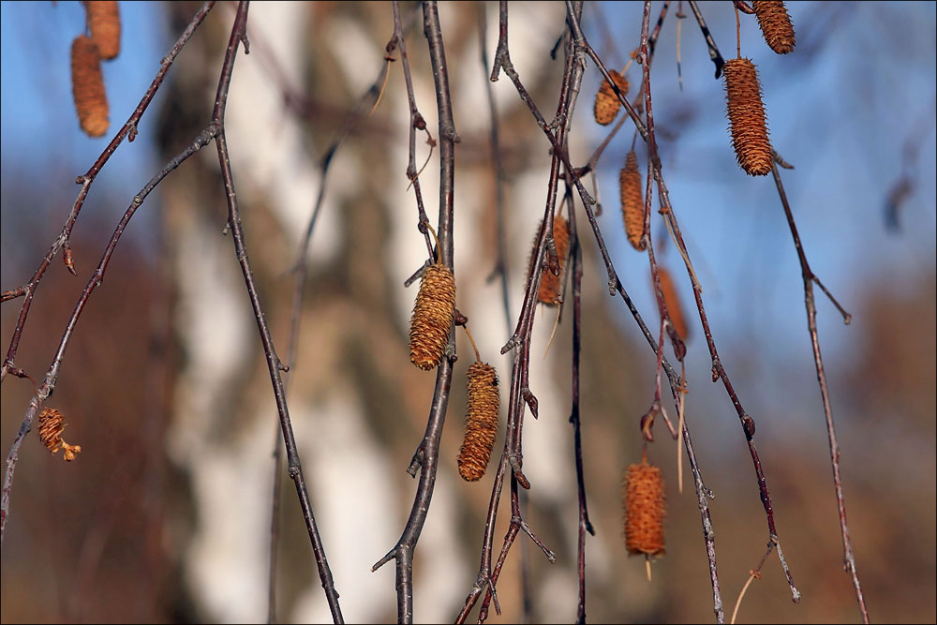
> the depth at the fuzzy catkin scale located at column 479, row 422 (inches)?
12.1 inches, roughly.
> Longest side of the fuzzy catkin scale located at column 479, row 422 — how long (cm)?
My estimate is 2.7 centimeters.
